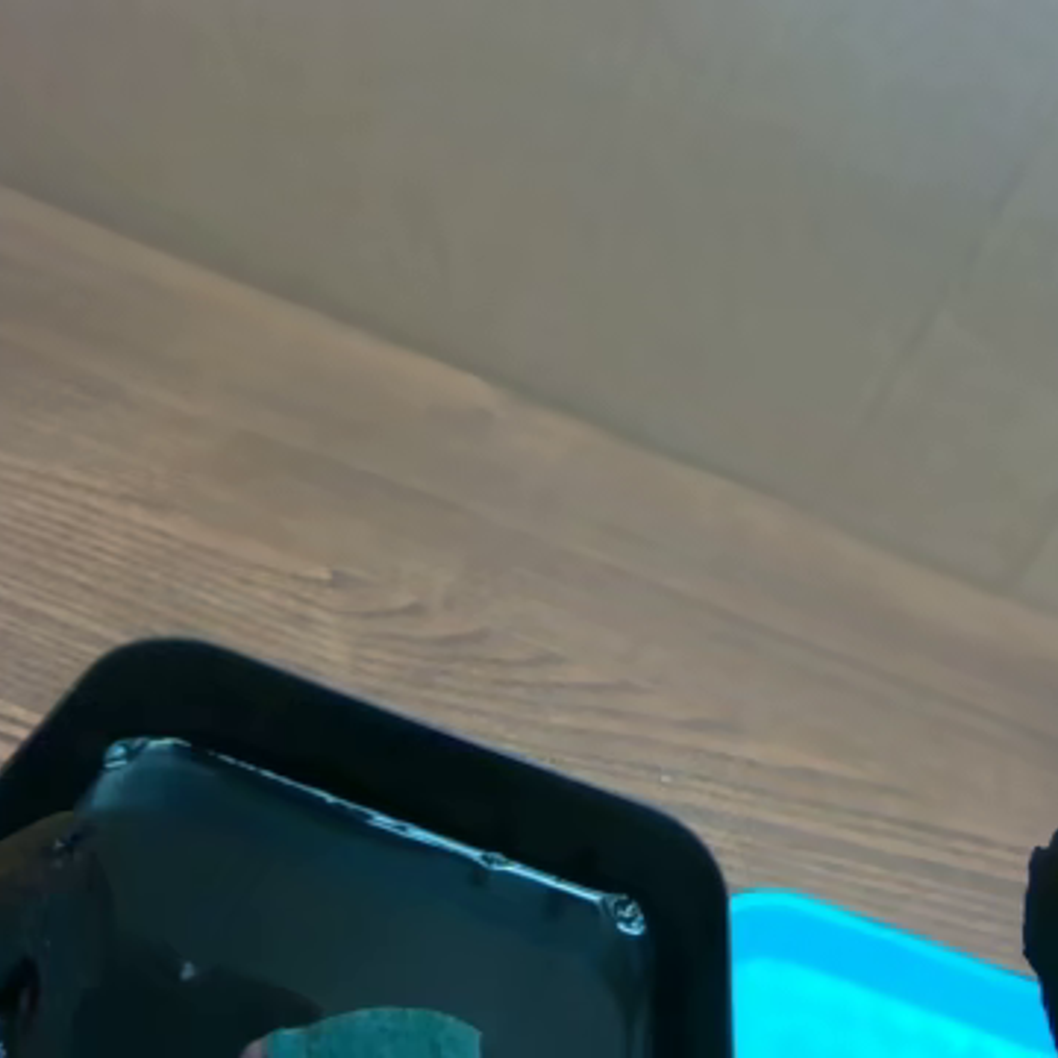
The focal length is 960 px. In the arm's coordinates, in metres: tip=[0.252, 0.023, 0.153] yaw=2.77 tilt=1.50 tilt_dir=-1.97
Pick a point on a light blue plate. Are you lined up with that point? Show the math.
Light blue plate: pixel (850, 988)
Going straight down, the gripper lands: below the picture
Gap right in the picture ≈ 0.165 m
Gap up in the picture ≈ 0.129 m
Picture right, in the arm's axes = (cos(yaw), sin(yaw)) = (cos(2.77), sin(2.77)) = (-0.932, 0.363)
Picture up, in the arm's axes = (-sin(yaw), cos(yaw)) = (-0.363, -0.932)
Move = gap right × picture right + gap up × picture up = 0.165 × (-0.932, 0.363) + 0.129 × (-0.363, -0.932) = (-0.201, -0.060) m
New position = tip + move = (0.252, 0.023) + (-0.201, -0.060) = (0.051, -0.037) m
Length of the move = √((-0.201)² + (-0.060)²) = 0.210 m
Lined up (within 0.02 m)? 0.210 ≥ 0.02, so no
